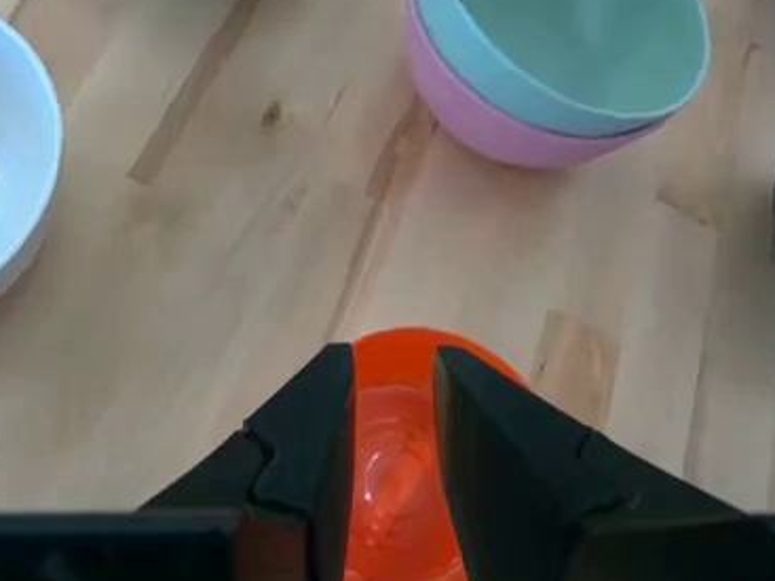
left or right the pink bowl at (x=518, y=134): Right.
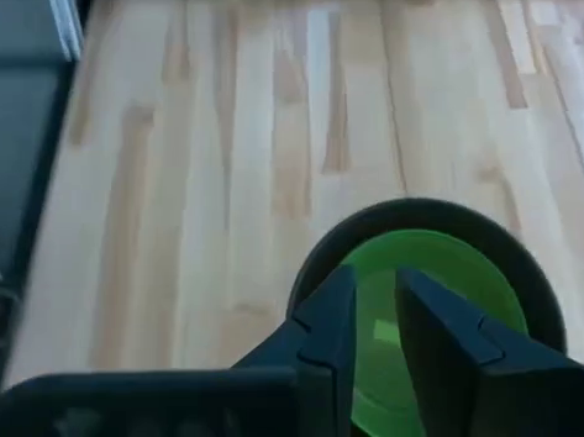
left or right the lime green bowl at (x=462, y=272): Right.
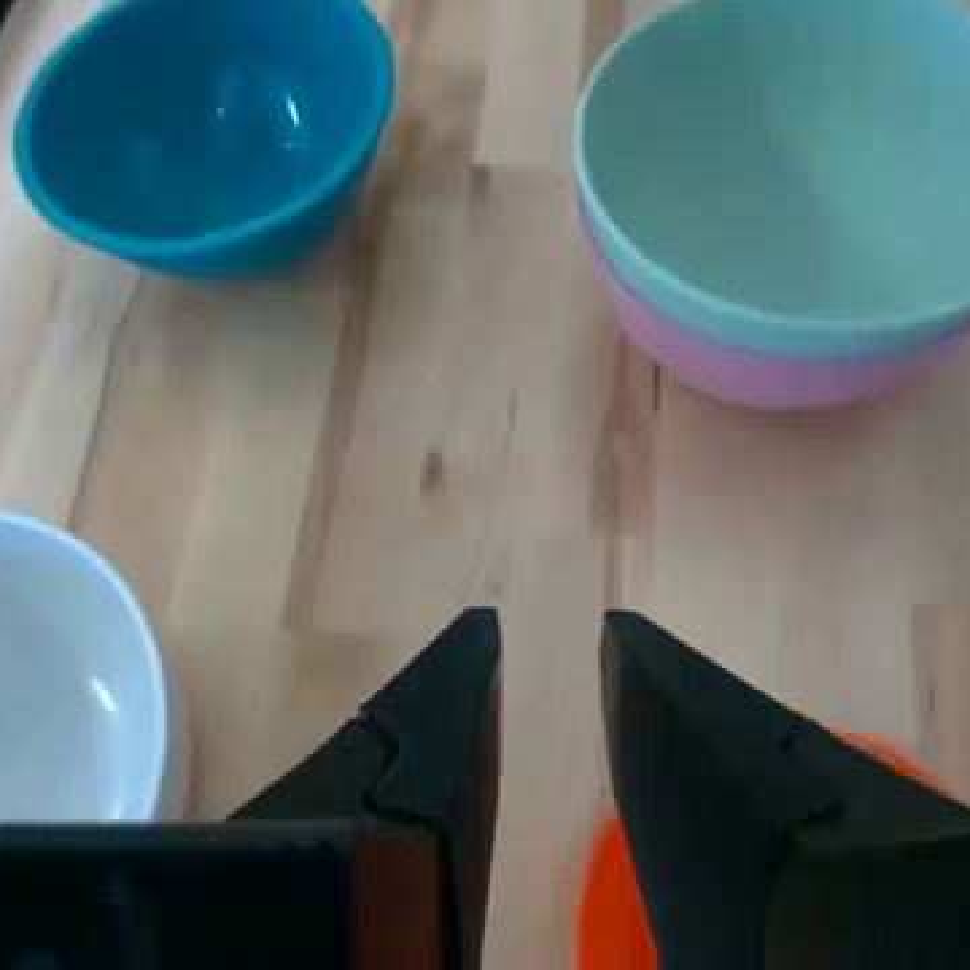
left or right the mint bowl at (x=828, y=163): Right.
